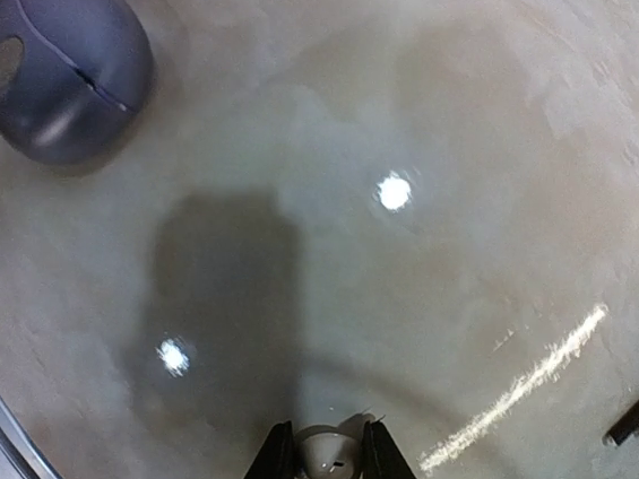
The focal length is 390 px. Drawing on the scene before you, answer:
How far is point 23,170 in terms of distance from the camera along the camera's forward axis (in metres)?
0.093

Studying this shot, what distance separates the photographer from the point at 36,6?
0.220 feet

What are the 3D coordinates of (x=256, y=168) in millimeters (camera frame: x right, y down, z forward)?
(-16, -18, 94)

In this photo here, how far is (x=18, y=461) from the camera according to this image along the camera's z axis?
0.306 feet

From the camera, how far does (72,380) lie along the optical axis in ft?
0.307

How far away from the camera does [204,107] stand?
9.4 centimetres

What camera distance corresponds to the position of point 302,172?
0.094m

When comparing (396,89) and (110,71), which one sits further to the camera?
(396,89)

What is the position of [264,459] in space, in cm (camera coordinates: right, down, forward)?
(-1.2, 4.7, 7.3)

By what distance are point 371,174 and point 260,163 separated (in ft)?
0.091

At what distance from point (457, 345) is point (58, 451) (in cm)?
13.0

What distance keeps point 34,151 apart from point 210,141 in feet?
0.150

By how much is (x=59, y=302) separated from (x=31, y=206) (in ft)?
0.099

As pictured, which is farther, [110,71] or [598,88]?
[598,88]

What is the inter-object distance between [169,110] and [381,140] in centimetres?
5.6

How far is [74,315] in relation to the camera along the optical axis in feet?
0.306

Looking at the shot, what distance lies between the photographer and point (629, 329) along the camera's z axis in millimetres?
96

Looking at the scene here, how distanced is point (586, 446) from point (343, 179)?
0.396ft

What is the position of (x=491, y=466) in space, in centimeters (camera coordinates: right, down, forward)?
(5.2, 6.9, 9.6)

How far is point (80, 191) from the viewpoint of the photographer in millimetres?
93
